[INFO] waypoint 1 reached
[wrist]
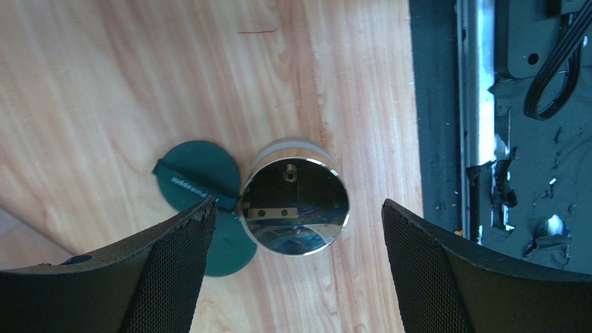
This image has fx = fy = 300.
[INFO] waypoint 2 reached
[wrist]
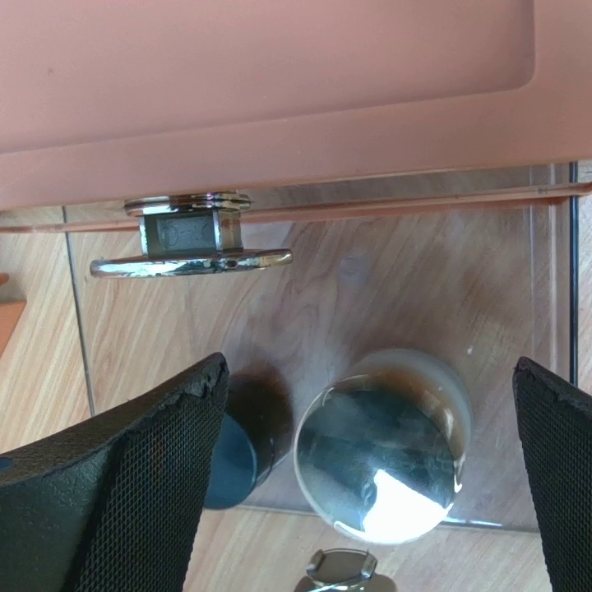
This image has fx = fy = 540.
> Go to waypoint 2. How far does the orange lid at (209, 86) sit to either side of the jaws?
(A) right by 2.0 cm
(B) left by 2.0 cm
(B)
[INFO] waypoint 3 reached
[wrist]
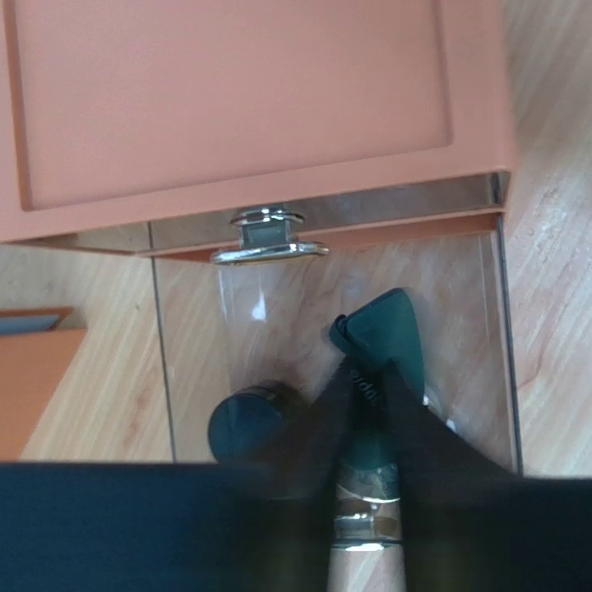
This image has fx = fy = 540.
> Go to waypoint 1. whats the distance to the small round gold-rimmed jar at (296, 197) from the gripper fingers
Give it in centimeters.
0.6 cm
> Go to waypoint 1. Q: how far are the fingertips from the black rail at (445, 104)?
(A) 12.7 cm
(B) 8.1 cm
(A)
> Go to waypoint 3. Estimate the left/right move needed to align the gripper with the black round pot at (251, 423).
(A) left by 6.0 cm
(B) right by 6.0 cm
(A)
